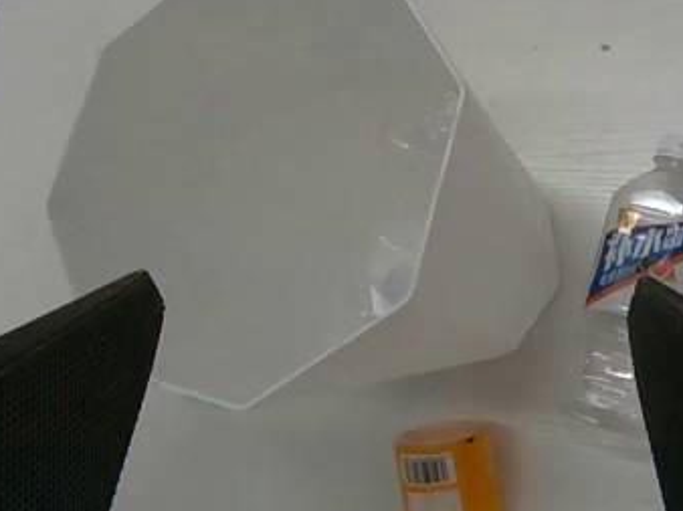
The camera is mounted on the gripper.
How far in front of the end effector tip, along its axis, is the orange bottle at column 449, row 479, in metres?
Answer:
About 0.098 metres, forward only.
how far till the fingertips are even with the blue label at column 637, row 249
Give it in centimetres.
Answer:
The blue label at column 637, row 249: 20.9 centimetres.
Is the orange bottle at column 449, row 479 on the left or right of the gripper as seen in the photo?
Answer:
It's right for the orange bottle at column 449, row 479.
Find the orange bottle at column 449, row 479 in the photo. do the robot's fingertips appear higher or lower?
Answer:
In the photo, the robot's fingertips appear higher than the orange bottle at column 449, row 479.
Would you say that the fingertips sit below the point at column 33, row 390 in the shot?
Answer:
No.
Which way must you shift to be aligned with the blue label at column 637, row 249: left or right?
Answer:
It's right for the blue label at column 637, row 249.
